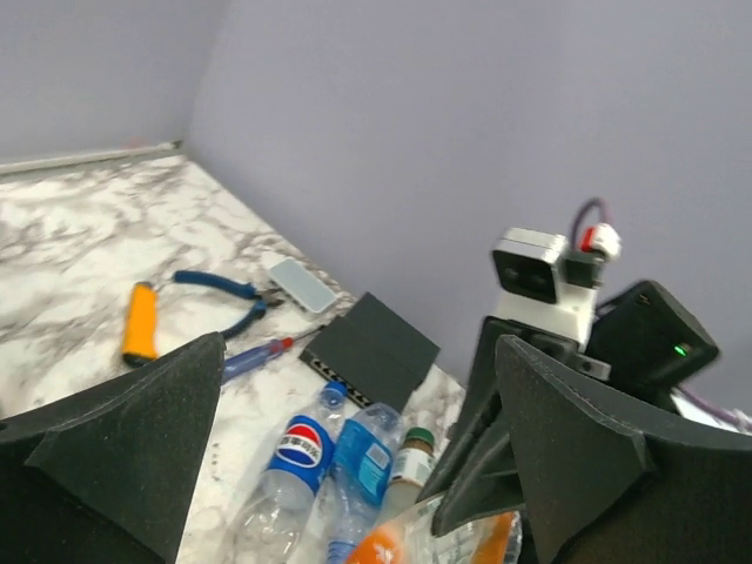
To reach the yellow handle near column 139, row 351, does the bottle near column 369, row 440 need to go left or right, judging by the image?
left
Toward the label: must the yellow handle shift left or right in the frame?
right
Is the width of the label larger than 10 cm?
no
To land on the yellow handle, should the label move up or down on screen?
up
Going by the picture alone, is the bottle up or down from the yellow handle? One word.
down
